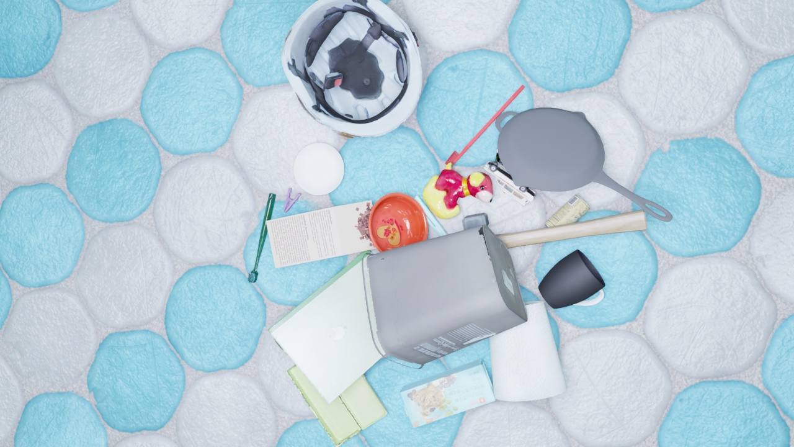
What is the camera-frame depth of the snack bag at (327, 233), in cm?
112.4
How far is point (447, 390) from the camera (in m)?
1.078
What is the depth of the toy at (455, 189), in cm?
109.6
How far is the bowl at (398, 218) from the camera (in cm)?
110.0
